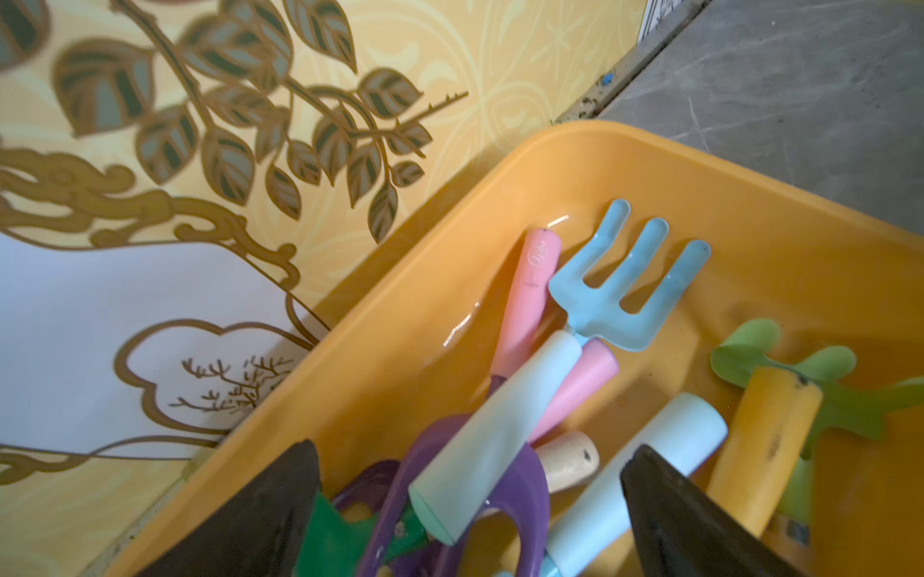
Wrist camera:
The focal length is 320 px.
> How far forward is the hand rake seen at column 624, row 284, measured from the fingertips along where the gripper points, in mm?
about 120 millimeters
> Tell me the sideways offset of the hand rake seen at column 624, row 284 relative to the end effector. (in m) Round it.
right 0.10 meters
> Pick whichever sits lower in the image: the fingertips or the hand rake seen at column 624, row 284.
the fingertips
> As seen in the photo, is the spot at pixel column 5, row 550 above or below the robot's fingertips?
below
